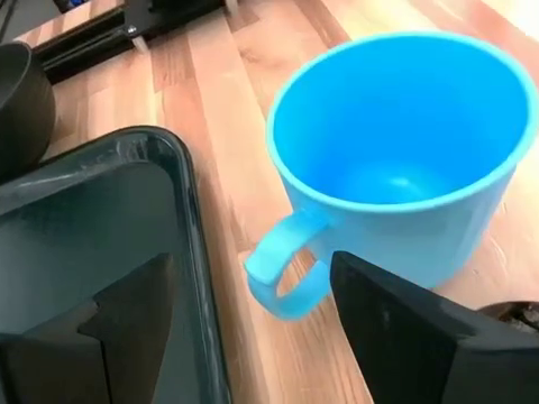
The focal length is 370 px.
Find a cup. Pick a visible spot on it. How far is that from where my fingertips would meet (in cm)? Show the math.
Where the fingertips would meet: at (256, 269), depth ≈ 11.0 cm
Cup: at (403, 122), depth ≈ 17.4 cm
Ahead = object depth - fingertip depth = 17.4 - 11.0 = 6.4 cm
Right of the fingertips ≈ 7.7 cm
Down from the fingertips ≈ -5.9 cm
Distance = sqrt(ahead^2 + right^2 + down^2) = sqrt(6.4^2 + 7.7^2 + (-5.9)^2) = 11.6 cm
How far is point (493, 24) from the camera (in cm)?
24.9
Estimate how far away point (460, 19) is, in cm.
26.2
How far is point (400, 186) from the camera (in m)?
0.201
